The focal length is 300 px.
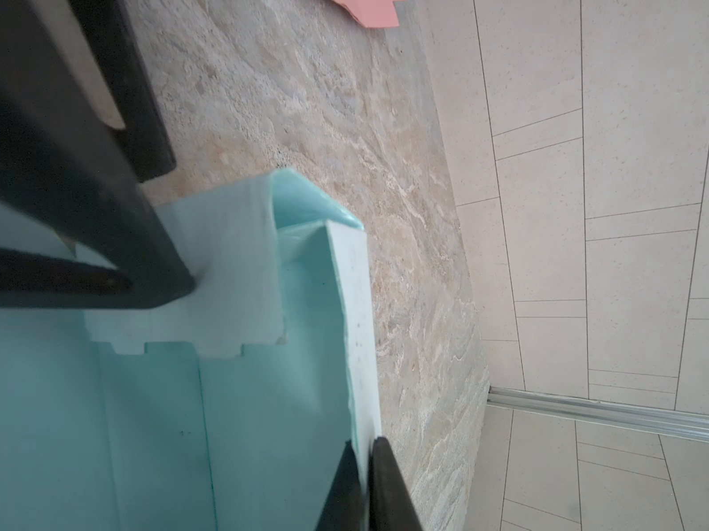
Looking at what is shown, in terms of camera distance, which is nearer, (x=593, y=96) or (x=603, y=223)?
(x=593, y=96)

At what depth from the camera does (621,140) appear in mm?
435

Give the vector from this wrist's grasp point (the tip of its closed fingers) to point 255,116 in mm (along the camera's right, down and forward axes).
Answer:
(-64, -145, 107)

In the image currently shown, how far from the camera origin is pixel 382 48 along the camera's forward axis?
35.0cm

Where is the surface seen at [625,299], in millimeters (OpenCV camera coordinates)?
(482, 57, 517)

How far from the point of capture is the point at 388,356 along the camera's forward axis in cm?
31.1

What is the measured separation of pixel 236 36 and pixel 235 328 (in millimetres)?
188

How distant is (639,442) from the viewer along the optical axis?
0.554m

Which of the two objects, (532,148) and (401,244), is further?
(532,148)

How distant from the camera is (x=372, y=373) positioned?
93mm

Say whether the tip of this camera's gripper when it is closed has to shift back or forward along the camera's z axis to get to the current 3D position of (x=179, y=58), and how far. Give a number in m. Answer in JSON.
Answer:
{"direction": "forward", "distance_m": 0.071}

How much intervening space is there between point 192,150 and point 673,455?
0.857 m

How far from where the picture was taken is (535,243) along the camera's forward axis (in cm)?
54.7

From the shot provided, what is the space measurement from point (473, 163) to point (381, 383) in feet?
1.358

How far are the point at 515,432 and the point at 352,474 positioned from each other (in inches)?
29.38

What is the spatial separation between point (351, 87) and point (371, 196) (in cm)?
9.5

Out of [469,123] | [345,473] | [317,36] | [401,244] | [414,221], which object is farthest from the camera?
[469,123]

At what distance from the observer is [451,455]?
449 millimetres

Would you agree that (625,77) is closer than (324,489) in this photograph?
No

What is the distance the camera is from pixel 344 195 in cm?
27.0

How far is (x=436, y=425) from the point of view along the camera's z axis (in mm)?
407

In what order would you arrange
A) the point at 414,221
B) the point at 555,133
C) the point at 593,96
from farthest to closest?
the point at 555,133
the point at 593,96
the point at 414,221

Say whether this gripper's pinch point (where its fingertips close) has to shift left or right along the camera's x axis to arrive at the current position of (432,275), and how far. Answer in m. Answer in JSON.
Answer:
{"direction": "right", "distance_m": 0.113}

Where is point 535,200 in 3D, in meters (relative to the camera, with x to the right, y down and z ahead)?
(0.314, -0.104, 0.519)

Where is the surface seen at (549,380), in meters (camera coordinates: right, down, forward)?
(0.446, 0.247, 0.657)

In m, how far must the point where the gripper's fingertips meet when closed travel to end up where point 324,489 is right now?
0.045

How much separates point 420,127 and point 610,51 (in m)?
0.258
